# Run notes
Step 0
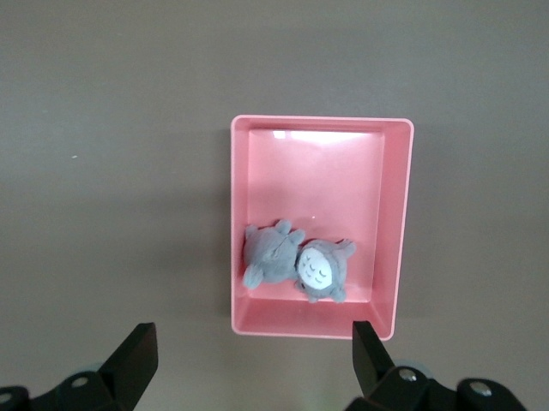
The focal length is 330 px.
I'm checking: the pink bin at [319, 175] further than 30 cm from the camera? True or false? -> True.
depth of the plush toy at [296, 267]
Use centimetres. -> About 54.0 cm.
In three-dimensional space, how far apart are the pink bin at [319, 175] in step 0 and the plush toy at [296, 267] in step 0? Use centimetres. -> About 15.6 cm.
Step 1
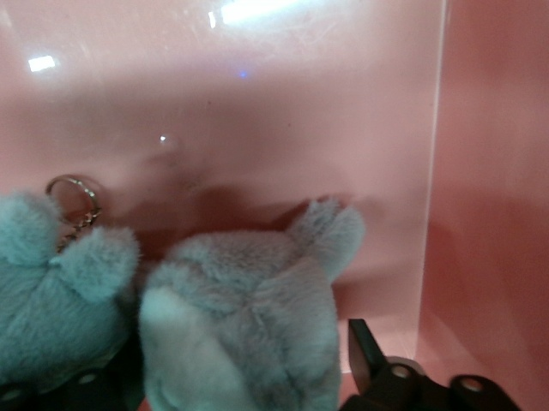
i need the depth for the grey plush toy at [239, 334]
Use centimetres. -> About 10.6 cm.
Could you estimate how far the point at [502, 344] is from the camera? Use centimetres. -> About 11.5 cm.
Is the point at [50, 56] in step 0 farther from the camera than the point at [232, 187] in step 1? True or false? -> True.
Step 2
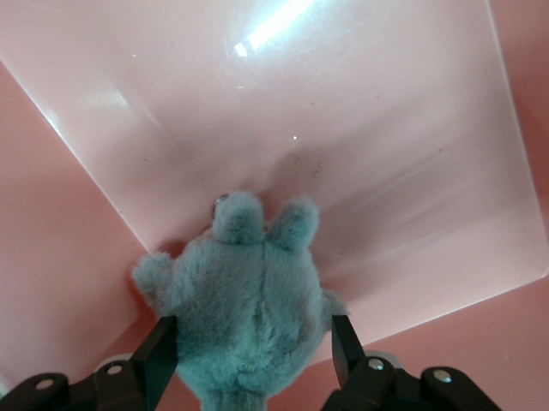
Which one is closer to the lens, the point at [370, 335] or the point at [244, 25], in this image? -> The point at [244, 25].
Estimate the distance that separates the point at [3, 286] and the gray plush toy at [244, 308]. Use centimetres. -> About 9.3 cm.
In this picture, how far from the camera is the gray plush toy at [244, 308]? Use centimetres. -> About 14.4 cm.
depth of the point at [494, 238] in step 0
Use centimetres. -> About 55.0 cm.
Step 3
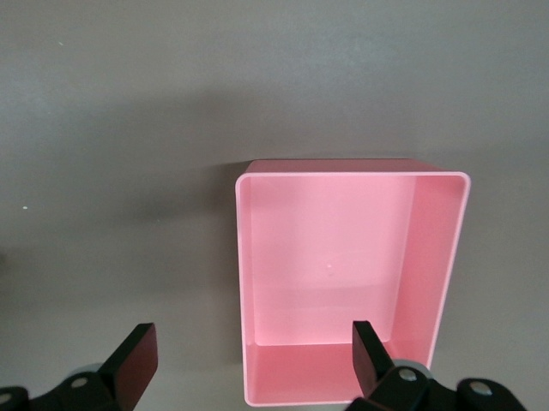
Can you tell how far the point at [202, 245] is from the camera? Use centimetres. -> About 46.1 cm.
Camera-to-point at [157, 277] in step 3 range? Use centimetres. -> About 47.6 cm.
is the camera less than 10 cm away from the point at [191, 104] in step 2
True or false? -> False.
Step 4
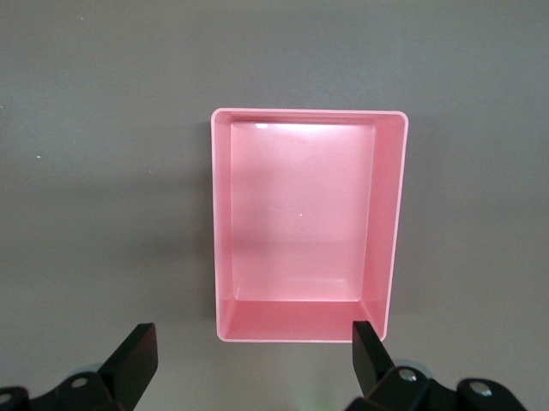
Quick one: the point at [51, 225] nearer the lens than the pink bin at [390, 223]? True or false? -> False.
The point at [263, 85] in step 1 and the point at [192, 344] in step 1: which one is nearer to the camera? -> The point at [192, 344] in step 1.
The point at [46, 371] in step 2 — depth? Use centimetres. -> About 12.8 cm.
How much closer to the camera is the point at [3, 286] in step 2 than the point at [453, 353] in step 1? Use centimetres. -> 2.3 cm.
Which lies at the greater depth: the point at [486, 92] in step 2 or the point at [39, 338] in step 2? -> The point at [486, 92] in step 2.
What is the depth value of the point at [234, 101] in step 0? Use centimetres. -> About 53.1 cm.
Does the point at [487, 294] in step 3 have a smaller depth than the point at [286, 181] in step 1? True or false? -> False.
